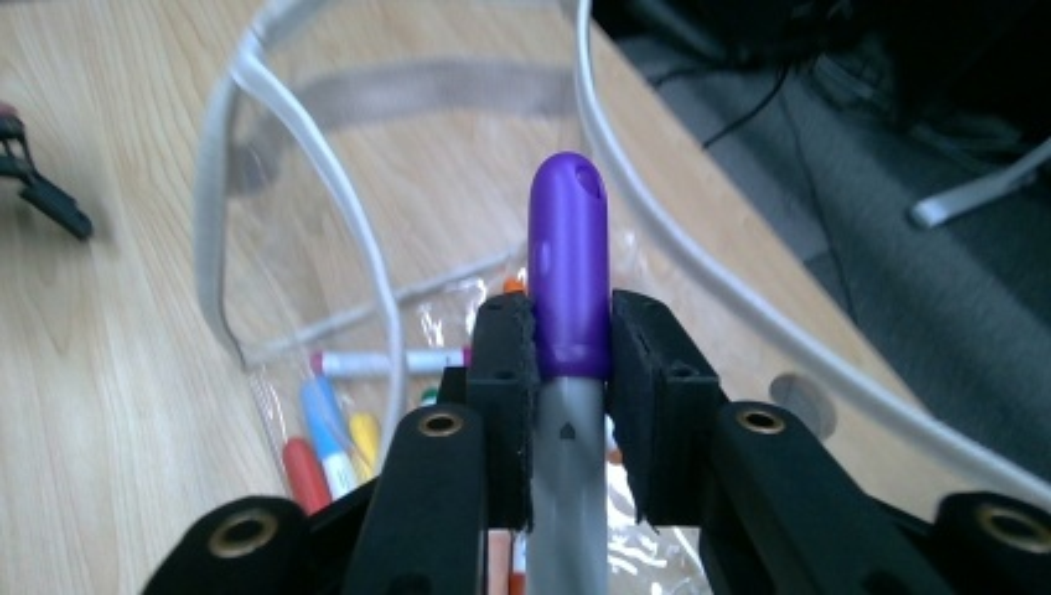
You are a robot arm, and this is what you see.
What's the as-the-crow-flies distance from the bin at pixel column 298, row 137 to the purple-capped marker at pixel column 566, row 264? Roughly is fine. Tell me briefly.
approx 4 inches

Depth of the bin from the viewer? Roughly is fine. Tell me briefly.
6 inches or so.

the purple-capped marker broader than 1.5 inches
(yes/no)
No.

